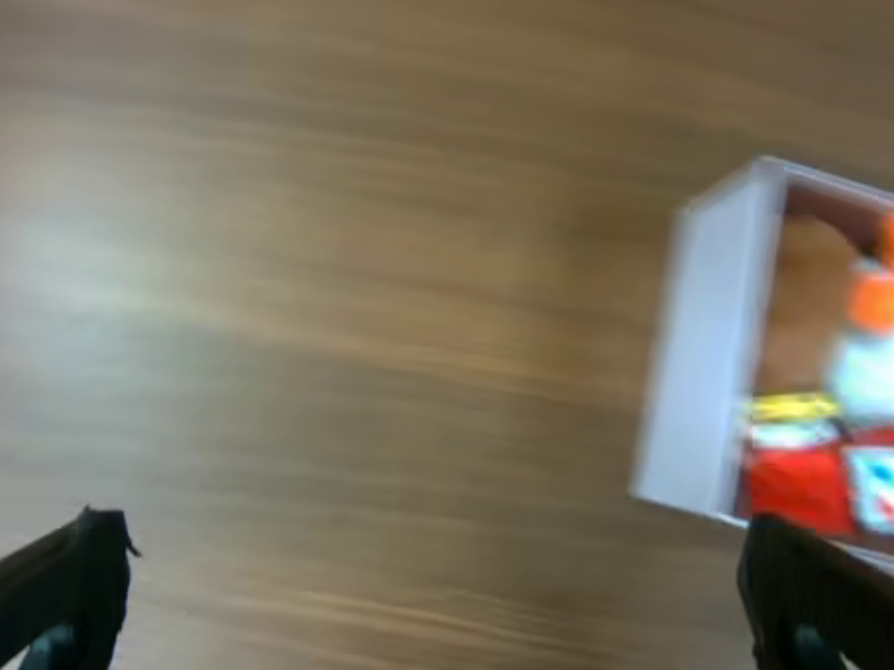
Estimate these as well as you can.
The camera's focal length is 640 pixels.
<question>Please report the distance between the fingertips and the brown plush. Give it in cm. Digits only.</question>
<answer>33</answer>
